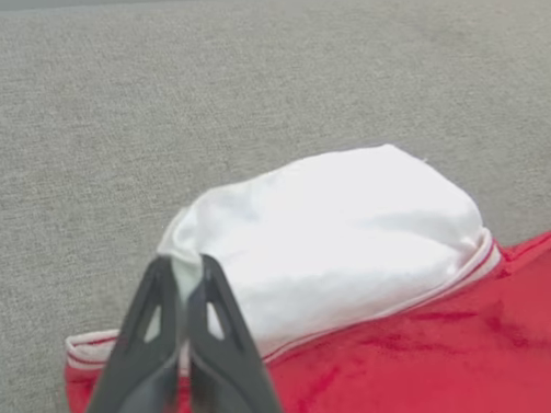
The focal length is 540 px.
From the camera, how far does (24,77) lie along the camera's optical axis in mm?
270

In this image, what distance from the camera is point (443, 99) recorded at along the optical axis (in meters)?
0.371

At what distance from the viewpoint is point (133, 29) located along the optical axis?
1.061 feet

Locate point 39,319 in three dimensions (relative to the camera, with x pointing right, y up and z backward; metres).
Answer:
(-0.093, -0.045, -0.199)

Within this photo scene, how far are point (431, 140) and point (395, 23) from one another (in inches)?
4.78

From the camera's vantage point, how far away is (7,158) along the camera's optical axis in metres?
0.234

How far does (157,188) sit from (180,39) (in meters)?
0.120

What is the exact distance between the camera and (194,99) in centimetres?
29.8

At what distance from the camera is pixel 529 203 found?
1.110ft

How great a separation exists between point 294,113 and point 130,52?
10.1 cm

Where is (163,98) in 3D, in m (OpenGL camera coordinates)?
(-0.061, 0.060, -0.292)

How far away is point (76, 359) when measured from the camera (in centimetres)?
18.8

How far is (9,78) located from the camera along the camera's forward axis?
266 mm

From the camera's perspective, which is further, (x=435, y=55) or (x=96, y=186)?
(x=435, y=55)

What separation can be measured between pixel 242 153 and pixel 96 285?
10.8cm

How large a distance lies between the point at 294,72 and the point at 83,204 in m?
0.165

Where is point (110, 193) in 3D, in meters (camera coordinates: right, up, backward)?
(-0.077, 0.007, -0.243)

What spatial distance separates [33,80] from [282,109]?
139mm

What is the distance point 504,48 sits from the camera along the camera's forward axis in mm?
441
